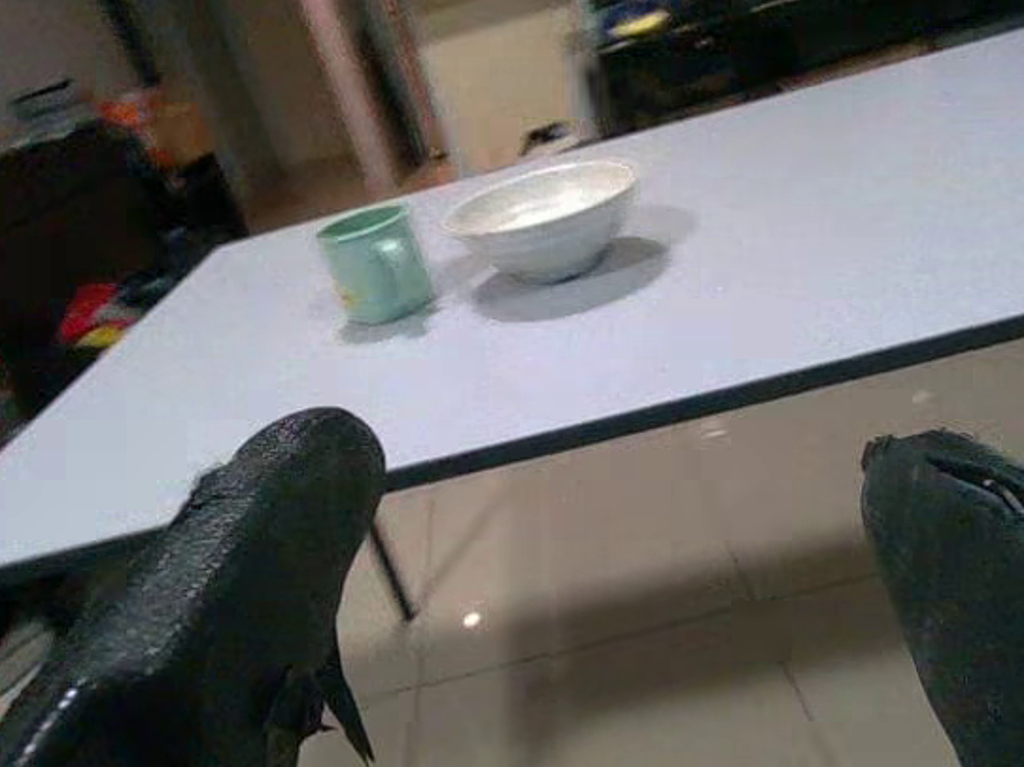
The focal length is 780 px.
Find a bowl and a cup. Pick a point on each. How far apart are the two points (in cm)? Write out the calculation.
Bowl: pixel (543, 227), depth ~ 53.6 cm
Cup: pixel (371, 252), depth ~ 57.6 cm
Offset in the image plane ~ 12.9 cm
Depth offset = 57.6 - 53.6 = 4.0 cm
Distance = sqrt(offset in the image plane**2 + depth offset**2) = sqrt(12.9**2 + 4.0**2) = 13.5 cm
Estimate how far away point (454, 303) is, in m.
0.598
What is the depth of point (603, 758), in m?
0.910
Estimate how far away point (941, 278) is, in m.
0.440
